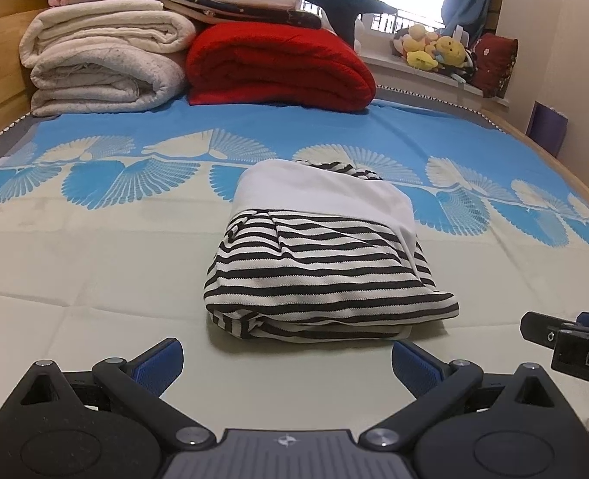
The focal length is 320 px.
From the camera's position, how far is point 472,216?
577mm

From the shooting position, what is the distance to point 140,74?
76.8 centimetres

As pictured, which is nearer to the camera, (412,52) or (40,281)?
(40,281)

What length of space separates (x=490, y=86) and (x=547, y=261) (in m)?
1.379

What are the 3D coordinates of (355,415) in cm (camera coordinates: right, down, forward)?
(5.7, 16.1, 26.3)

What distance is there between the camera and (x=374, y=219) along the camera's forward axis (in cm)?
37.5

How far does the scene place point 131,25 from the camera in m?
0.740

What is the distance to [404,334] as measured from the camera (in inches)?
13.11

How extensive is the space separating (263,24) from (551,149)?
1.534 metres

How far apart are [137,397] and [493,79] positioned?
194.8 cm

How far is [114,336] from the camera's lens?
29.0 centimetres

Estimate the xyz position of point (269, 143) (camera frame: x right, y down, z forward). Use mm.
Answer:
(-55, -216, 706)

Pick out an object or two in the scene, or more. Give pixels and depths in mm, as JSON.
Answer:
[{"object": "folded black-and-white striped garment", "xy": [324, 273], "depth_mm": 295}, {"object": "red blanket", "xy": [280, 65], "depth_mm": 851}, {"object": "bed sheet", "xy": [81, 256], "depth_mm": 369}]

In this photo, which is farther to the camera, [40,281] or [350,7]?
[350,7]

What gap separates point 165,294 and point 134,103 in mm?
740

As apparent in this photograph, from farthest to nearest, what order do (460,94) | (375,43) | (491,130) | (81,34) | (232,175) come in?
(375,43), (460,94), (491,130), (81,34), (232,175)

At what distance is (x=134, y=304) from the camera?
1.072 feet

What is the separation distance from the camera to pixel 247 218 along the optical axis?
1.126ft
